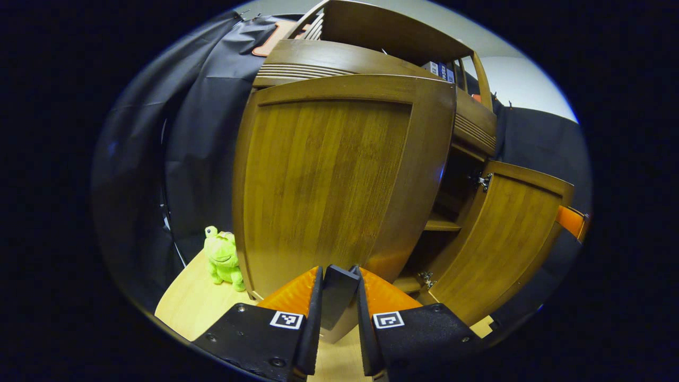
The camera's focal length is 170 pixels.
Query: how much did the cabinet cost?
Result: can't tell from the photo
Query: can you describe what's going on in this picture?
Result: a fisheye view shows a gripper with dark jaws and orange parts in front of a brown wooden cabinet with an open door on the right. a bright green plush toy sits on a pale wooden surface to the left. dark sheeting hangs in the background.
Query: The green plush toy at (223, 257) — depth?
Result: It's 36.4 centimetres away.
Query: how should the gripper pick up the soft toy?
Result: close the jaws gently around its body and lift it straight up, clear of the cabinet.
